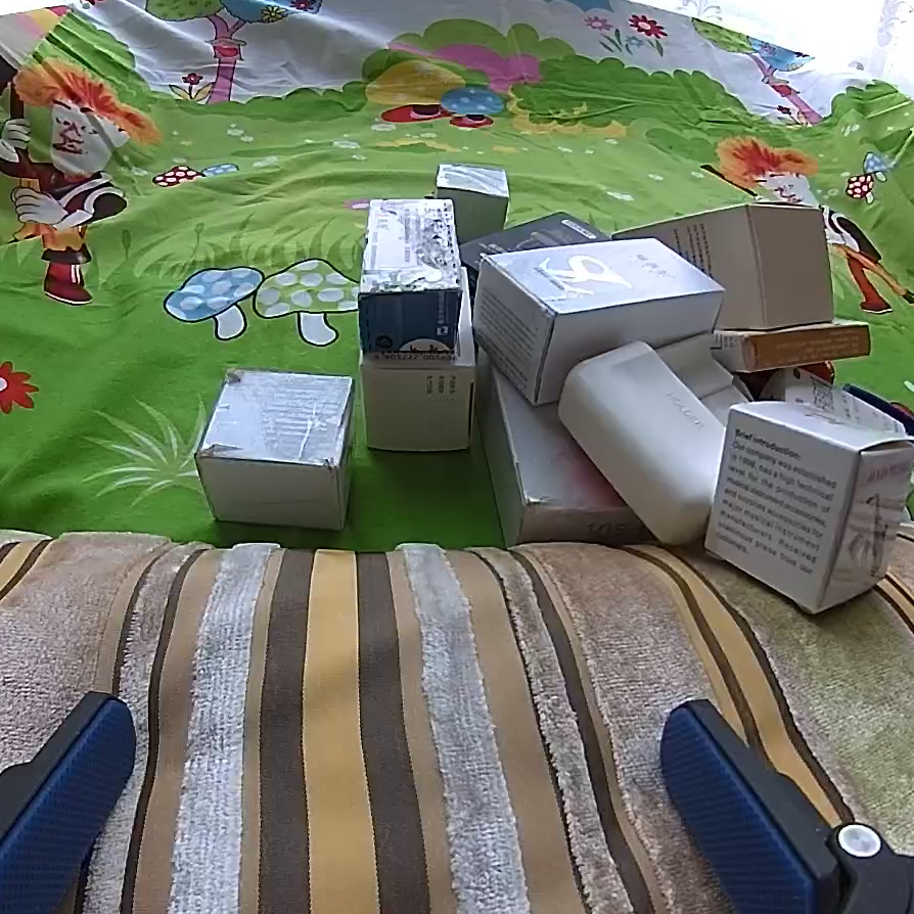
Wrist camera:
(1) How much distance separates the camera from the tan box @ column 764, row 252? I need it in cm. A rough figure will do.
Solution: 20 cm
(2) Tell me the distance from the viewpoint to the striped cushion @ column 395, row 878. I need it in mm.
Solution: 83 mm
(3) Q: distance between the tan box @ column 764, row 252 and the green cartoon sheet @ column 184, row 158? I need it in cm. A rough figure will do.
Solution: 40 cm
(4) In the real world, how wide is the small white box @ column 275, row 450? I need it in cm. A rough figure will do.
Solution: 5 cm
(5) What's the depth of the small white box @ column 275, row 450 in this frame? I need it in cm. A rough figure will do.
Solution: 19 cm
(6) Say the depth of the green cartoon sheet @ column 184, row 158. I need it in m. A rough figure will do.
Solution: 0.40 m
